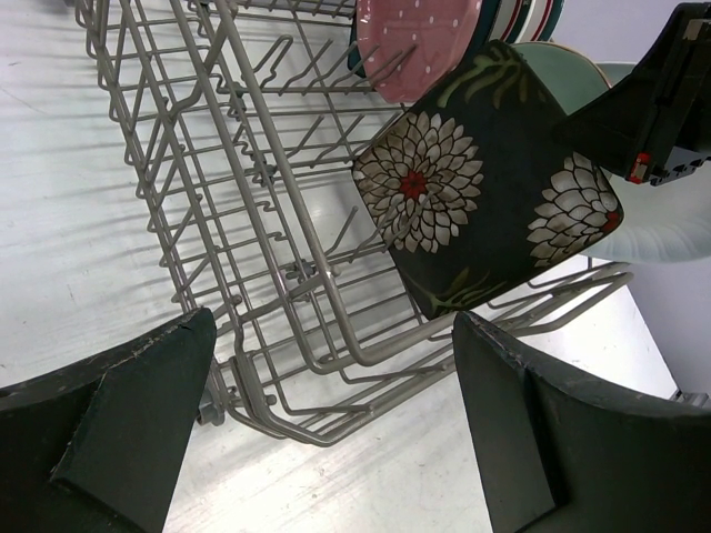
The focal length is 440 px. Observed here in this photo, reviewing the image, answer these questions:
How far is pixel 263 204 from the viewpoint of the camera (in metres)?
0.398

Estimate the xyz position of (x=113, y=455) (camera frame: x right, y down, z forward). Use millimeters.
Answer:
(-48, 38, 89)

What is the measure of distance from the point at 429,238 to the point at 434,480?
0.243m

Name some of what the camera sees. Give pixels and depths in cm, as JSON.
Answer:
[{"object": "pink dotted plate", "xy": [417, 38], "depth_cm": 43.1}]

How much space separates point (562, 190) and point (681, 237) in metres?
0.185

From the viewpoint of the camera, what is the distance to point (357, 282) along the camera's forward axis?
459 mm

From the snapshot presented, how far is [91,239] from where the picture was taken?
34.6cm

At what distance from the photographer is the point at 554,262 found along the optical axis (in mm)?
356

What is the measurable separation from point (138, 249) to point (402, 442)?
12.01 inches

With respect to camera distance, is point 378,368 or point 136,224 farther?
point 378,368

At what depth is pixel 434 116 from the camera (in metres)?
0.396

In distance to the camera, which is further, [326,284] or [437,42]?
[437,42]

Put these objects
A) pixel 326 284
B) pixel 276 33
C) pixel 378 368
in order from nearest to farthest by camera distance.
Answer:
pixel 326 284, pixel 378 368, pixel 276 33

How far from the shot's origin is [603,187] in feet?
1.080

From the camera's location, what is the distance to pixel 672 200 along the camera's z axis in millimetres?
438

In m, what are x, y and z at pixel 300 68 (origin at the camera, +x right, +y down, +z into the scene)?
(-0.053, -0.232, 0.497)

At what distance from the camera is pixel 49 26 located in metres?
0.381

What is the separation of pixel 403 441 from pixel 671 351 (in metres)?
0.626
